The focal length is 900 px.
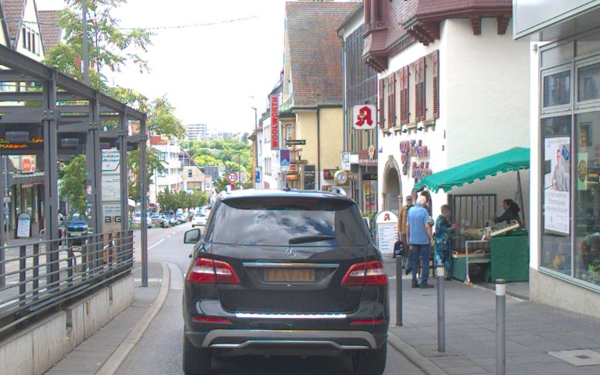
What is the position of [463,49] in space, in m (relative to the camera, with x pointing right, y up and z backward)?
(3.70, 2.99, -20.64)

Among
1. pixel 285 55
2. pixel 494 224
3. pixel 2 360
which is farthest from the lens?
pixel 285 55

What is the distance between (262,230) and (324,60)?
5040cm

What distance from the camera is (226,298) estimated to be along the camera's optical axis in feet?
25.0

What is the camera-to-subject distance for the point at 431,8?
68.2 feet

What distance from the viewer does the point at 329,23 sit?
197ft

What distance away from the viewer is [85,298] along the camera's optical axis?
34.5 ft

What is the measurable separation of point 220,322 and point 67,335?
2475mm

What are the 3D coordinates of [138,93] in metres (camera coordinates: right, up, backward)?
(-4.32, 2.39, -23.76)

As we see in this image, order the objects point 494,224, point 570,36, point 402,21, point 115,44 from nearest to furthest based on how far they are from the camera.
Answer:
point 570,36
point 494,224
point 115,44
point 402,21

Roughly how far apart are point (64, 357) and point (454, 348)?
428cm

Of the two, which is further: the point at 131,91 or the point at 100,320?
the point at 131,91

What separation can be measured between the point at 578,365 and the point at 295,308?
2904 millimetres

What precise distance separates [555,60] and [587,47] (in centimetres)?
119

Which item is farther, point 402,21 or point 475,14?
point 402,21

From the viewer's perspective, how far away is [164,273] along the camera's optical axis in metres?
22.3

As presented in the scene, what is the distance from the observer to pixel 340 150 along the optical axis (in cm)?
5652

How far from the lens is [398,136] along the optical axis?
26.6 meters

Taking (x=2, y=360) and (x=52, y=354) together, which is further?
(x=52, y=354)

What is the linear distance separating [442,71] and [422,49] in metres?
2.24

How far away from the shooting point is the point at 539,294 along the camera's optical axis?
48.1ft

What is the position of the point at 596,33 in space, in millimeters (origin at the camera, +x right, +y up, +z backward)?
(3963, 1972, -12301)

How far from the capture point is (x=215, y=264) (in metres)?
7.76
